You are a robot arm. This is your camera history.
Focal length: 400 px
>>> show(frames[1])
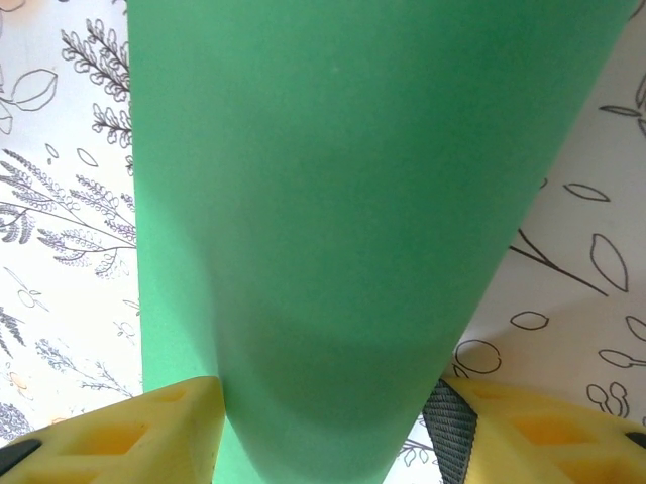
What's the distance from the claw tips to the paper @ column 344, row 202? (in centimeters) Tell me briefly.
About 5.0 centimeters from the paper @ column 344, row 202.
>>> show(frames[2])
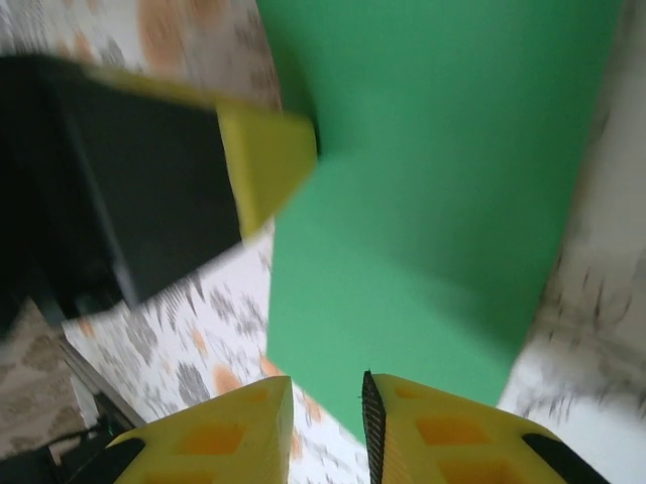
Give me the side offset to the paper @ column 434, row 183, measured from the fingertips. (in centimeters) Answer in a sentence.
It comes to 2.7 centimeters to the right.
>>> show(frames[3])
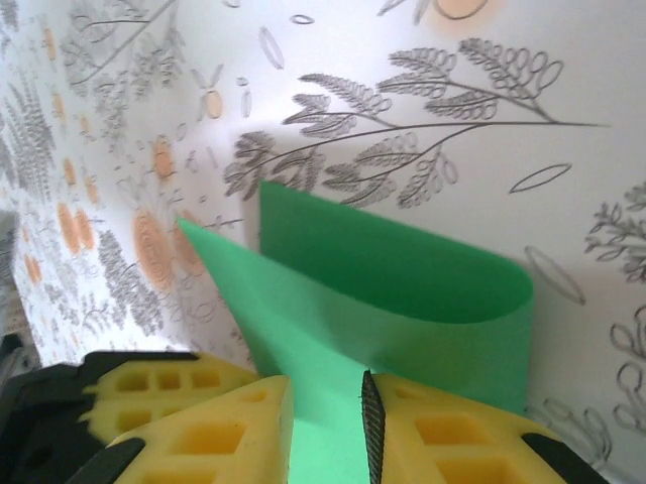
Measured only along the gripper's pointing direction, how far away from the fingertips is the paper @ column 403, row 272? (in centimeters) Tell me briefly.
1.6 centimeters ahead.
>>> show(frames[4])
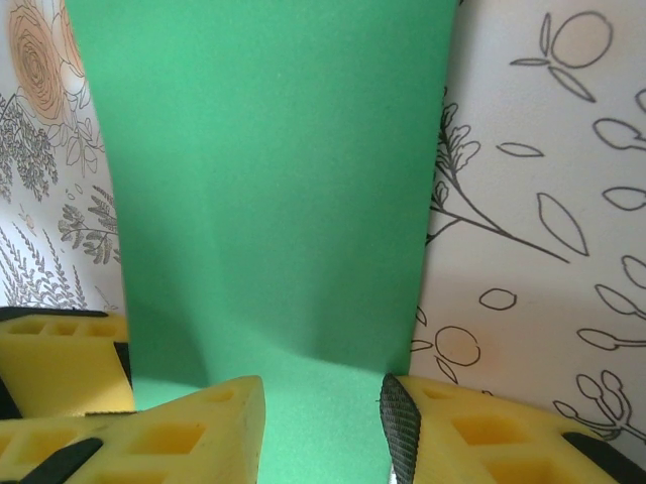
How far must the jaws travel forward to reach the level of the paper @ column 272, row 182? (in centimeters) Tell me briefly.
Approximately 1.7 centimeters.
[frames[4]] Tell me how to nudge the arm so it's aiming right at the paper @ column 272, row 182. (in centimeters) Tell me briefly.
Approximately 1.3 centimeters to the left and 4.6 centimeters up.
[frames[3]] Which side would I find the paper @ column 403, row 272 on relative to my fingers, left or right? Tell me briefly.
My answer: right.
